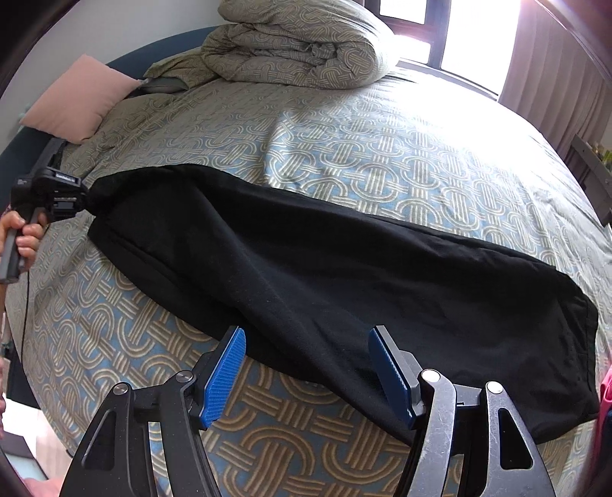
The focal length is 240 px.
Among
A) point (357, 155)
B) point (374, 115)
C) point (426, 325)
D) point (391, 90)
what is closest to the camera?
point (426, 325)

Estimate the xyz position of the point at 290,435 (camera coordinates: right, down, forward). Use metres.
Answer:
(-0.013, 0.133, 0.153)

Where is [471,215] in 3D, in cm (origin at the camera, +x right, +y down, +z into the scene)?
(23.3, -7.4, 27.0)

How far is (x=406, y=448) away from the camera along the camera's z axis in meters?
0.139

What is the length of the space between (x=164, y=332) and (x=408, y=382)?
219mm

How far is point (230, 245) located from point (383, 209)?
0.186m

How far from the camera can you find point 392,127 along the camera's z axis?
0.403 metres

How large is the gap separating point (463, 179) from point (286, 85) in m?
0.573

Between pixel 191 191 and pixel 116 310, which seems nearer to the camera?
pixel 116 310

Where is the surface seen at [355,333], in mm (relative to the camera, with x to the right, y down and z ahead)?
(39, 53, 182)

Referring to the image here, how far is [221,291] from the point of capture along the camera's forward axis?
193mm

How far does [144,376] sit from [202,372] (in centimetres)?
16.5

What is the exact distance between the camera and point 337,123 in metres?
0.409

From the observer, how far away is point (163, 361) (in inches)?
7.14

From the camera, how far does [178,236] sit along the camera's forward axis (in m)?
0.234

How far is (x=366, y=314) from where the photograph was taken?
19.6 cm

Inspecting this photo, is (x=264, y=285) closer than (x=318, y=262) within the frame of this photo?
Yes

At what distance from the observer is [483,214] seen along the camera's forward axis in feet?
0.889

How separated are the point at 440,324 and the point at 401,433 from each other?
4.03 inches

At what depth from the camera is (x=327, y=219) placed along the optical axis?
232mm

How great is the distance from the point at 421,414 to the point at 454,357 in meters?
0.146

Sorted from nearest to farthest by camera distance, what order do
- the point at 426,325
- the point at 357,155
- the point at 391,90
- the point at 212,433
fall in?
1. the point at 212,433
2. the point at 426,325
3. the point at 357,155
4. the point at 391,90

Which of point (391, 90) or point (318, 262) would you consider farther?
point (391, 90)
